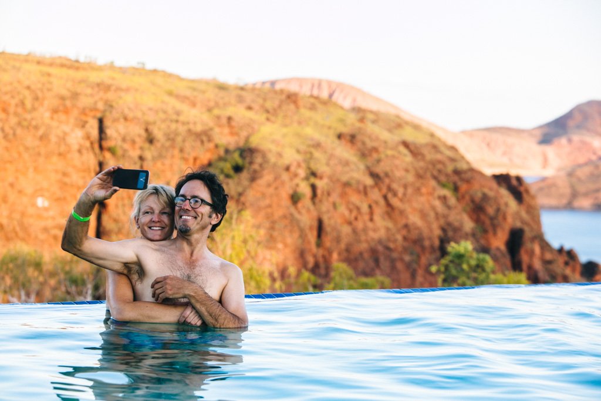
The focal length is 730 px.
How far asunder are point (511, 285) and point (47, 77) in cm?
2564

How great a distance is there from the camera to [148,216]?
420 cm

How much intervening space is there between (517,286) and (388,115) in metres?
33.2

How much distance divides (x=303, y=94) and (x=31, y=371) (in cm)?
3480

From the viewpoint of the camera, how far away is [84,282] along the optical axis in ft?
76.7

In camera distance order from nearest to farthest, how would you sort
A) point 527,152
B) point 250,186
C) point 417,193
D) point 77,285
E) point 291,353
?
point 291,353, point 77,285, point 250,186, point 417,193, point 527,152

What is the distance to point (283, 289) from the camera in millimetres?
24656

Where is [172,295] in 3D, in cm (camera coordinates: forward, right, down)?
(388, -68, 51)

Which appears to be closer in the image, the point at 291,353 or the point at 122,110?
the point at 291,353

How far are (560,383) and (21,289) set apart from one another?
21.5 metres

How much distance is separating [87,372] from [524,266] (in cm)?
3168

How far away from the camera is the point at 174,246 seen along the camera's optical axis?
13.5 ft

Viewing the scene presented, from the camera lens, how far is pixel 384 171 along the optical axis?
107ft

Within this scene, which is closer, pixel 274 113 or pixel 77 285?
pixel 77 285

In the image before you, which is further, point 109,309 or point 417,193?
point 417,193

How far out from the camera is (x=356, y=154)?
3344 centimetres

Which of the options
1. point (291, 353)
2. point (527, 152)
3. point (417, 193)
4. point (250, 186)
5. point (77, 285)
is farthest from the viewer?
point (527, 152)

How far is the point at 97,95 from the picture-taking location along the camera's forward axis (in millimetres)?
29844

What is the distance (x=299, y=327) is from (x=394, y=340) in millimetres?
767

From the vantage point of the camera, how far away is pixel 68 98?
94.5ft

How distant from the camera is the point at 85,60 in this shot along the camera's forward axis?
34281mm

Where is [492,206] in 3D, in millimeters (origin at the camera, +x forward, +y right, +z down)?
(34156, 9028, 277)

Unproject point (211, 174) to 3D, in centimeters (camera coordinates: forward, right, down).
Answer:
(416, -51, -15)
